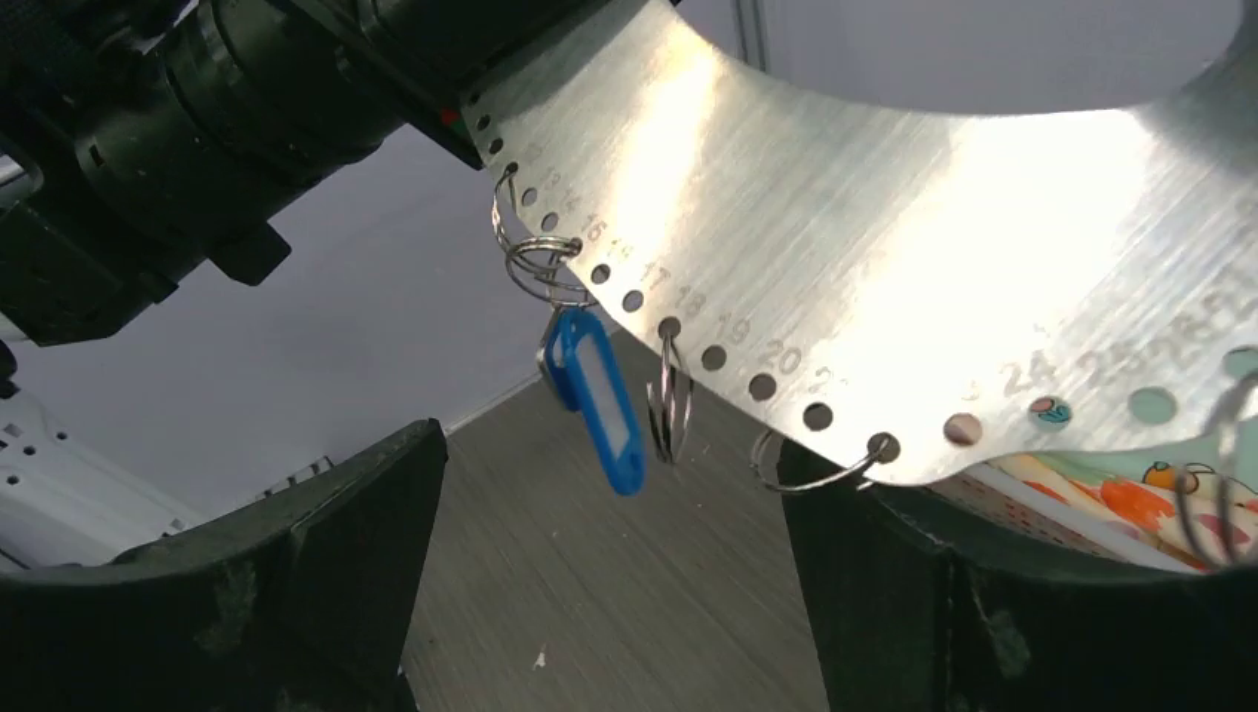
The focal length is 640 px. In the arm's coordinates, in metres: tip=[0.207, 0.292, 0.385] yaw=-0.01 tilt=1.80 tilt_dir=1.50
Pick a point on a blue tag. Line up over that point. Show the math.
Blue tag: at (591, 367)
Going straight down, the gripper lands at: (608, 441)
Gap right in the image ≈ 0.003 m
Gap up in the image ≈ -0.004 m
Image right, in the arm's axes = (cos(yaw), sin(yaw)) = (cos(-0.01), sin(-0.01)) = (1.000, -0.010)
Image up, in the arm's axes = (-sin(yaw), cos(yaw)) = (0.010, 1.000)
Move = gap right × image right + gap up × image up = 0.003 × (1.000, -0.010) + (-0.004) × (0.010, 1.000) = (0.003, -0.004) m
Target = tip + move = (0.207, 0.292) + (0.003, -0.004) = (0.210, 0.288) m
Distance to move = √(0.003² + (-0.004)²) = 0.005 m
Lined up already (within 0.02 m)? 0.005 < 0.02, so yes
